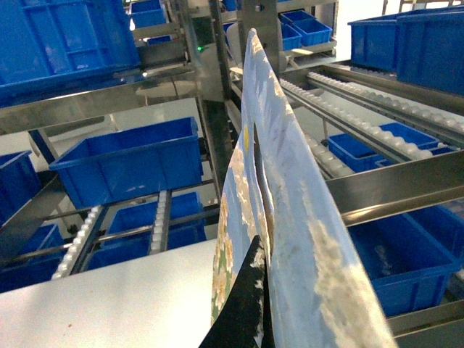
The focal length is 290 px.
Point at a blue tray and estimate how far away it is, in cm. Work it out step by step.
Pixel: (104, 177)
Edges: (61, 178), (199, 149)
Size in the image = sqrt((199 - 61)^2 + (178 - 149)^2) = 141 px
Actual size: about 43.3 cm
Distance = focal length * actual size / size in the image = 290 * 43.3 / 141 = 89.1 cm
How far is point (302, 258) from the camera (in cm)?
6.9
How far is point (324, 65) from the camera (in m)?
1.177
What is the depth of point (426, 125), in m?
0.658
